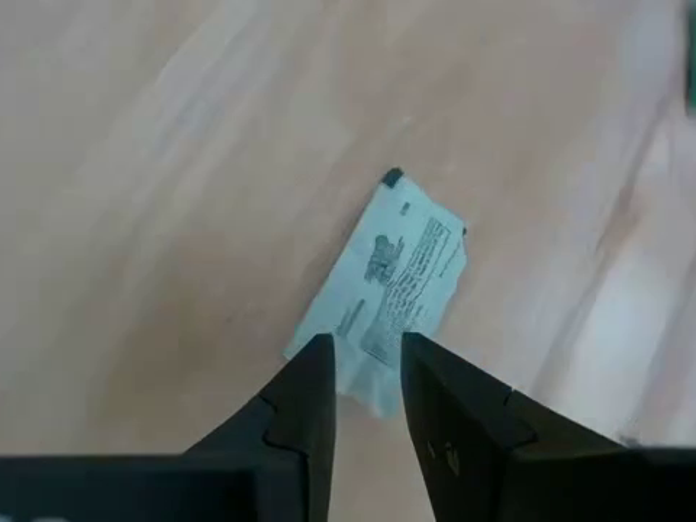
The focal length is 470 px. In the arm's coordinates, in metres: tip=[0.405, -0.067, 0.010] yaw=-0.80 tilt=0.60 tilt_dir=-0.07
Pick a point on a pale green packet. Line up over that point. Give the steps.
Pale green packet: pixel (393, 290)
Where the gripper would land: (344, 343)
Offset right in the image ≈ 0.015 m
Offset up in the image ≈ 0.014 m
Image right, in the arm's axes = (cos(yaw), sin(yaw)) = (cos(-0.80), sin(-0.80)) = (0.697, -0.717)
Image up, in the arm's axes = (-sin(yaw), cos(yaw)) = (0.717, 0.697)
Move = offset right × image right + offset up × image up = 0.015 × (0.697, -0.717) + 0.014 × (0.717, 0.697) = (0.020, -0.001) m
Goal = tip + move = (0.405, -0.067) + (0.020, -0.001) = (0.425, -0.068) m
Length of the move = √(0.020² + (-0.001)²) = 0.02002 m
Already lined up (within 0.02 m)? 0.02002 ≥ 0.02, so no
